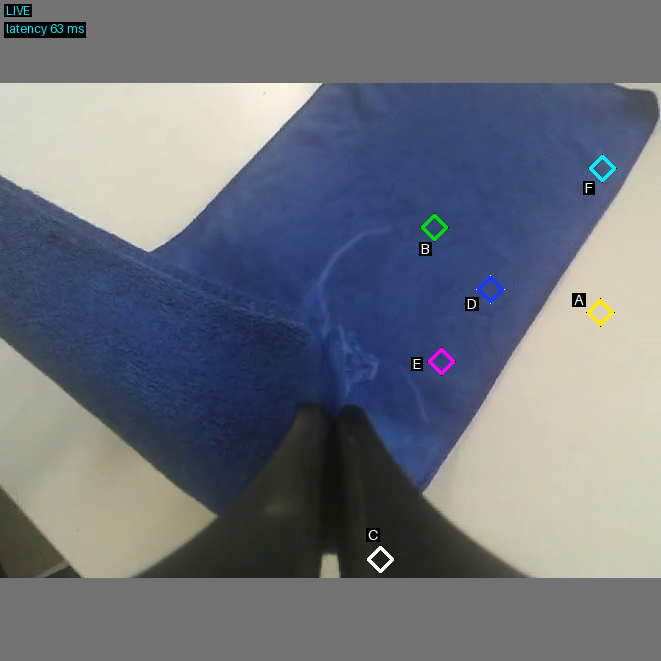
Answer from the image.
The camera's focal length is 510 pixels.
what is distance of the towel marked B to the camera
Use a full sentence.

Looking through the camera, the towel marked B is about 42.2 cm away.

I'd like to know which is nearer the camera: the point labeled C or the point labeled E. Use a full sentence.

When the point labeled C and the point labeled E are compared by distance to the camera, the closer is the point labeled C.

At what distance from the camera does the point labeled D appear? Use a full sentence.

Seen from the camera, the point labeled D lies at a depth of 38.9 cm.

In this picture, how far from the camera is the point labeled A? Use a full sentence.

The camera is separated from the point labeled A by 37.4 cm.

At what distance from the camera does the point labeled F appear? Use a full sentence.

The z-distance from the camera to the point labeled F is 42.6 cm.

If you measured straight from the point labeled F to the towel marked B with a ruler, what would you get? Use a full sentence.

Going straight from the point labeled F to the towel marked B covers 14.9 cm.

